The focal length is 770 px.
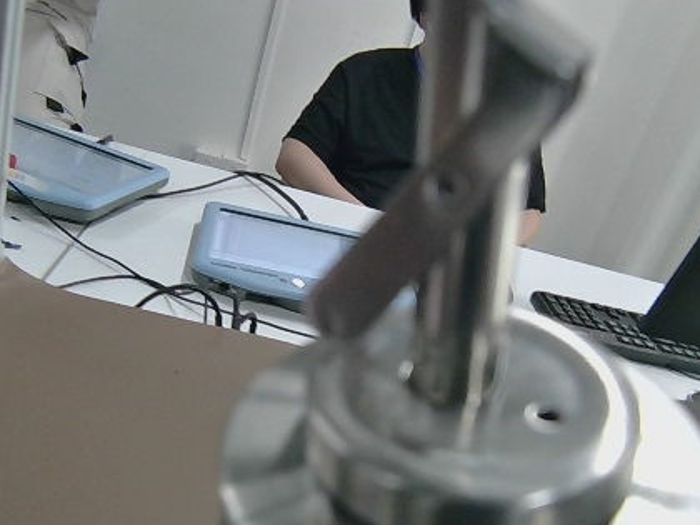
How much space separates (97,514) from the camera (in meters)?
0.41

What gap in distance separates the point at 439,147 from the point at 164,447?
1.290 feet

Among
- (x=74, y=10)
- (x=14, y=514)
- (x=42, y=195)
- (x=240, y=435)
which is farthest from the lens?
(x=74, y=10)

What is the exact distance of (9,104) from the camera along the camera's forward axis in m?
0.54

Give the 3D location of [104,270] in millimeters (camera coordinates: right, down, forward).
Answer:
(-277, 10, 871)

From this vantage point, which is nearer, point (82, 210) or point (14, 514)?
point (14, 514)

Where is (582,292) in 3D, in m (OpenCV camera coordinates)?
(0.368, 0.048, 1.220)

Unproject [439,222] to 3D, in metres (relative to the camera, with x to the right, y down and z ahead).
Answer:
(0.015, -0.007, 0.133)

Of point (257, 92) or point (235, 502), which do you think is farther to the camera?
point (257, 92)

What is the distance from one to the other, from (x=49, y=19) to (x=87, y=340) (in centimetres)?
113.0

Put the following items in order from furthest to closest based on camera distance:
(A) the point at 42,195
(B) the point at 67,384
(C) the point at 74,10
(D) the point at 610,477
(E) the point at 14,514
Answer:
(C) the point at 74,10, (A) the point at 42,195, (B) the point at 67,384, (E) the point at 14,514, (D) the point at 610,477

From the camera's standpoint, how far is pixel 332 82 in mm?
1730

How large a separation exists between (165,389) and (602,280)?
951 mm

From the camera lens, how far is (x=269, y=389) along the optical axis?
0.16m

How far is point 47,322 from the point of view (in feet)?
1.85

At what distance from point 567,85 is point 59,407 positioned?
438mm

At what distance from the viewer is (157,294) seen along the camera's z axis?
823 millimetres

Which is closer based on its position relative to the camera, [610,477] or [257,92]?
[610,477]

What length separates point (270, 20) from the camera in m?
2.42

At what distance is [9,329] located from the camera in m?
0.54

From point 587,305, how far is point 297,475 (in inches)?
41.78

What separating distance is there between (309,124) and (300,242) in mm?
734

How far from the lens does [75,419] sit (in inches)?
18.82
